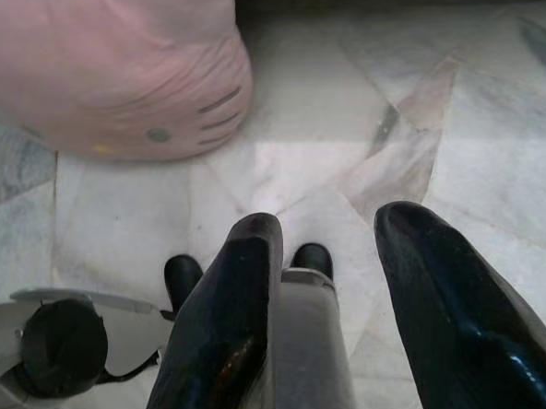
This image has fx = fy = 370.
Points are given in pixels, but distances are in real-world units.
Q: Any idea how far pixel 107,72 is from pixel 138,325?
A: around 0.300 m
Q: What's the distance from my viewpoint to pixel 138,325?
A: around 0.445 m
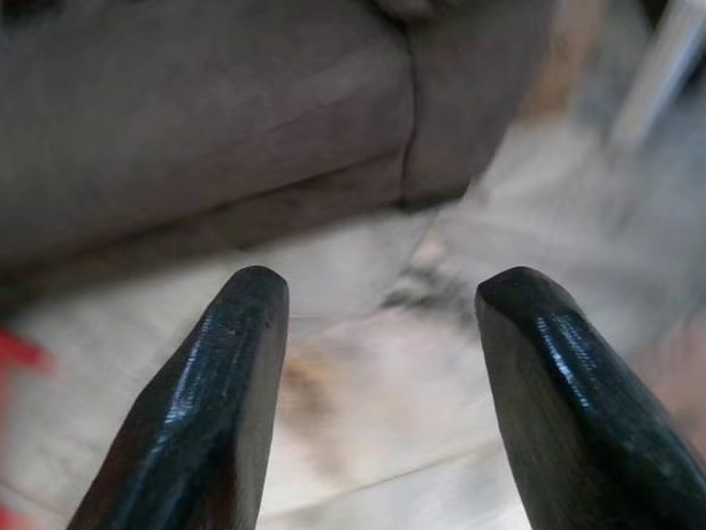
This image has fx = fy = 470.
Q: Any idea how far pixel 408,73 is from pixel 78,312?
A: around 0.727 m
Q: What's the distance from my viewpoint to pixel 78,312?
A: around 0.872 m
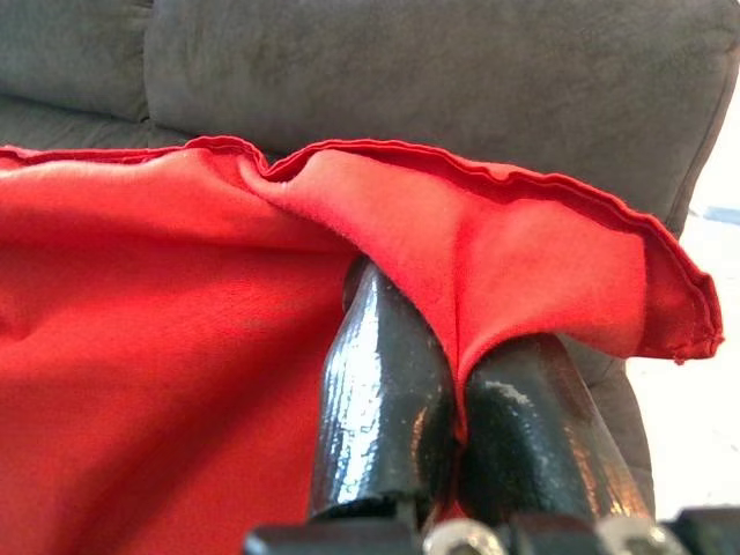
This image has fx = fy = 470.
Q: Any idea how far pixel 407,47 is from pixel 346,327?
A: around 0.442 m
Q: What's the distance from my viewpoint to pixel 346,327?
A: around 0.062 m
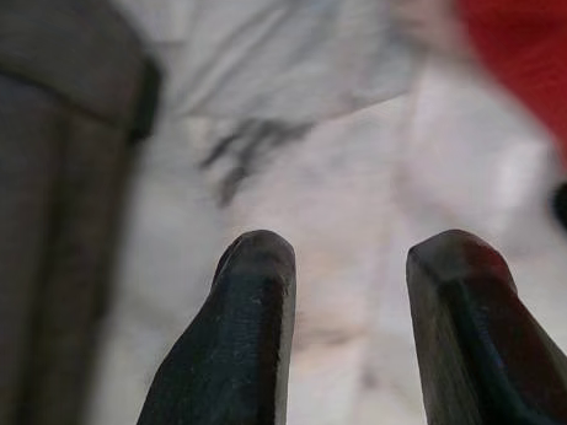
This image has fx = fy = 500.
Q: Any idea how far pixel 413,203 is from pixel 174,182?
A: around 0.420 m
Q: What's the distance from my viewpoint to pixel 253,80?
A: around 0.852 m
